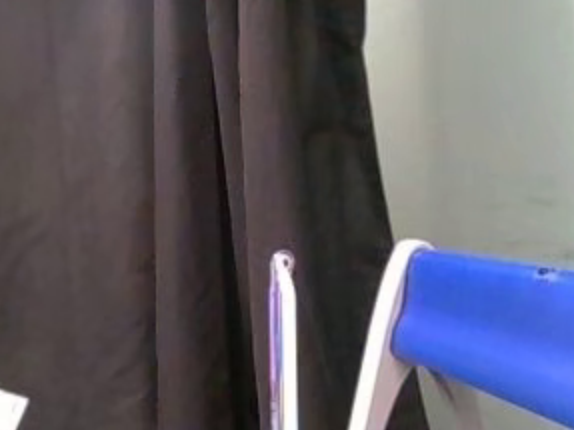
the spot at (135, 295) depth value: 110.5 cm
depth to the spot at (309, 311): 90.6 cm
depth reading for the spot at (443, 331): 45.8 cm
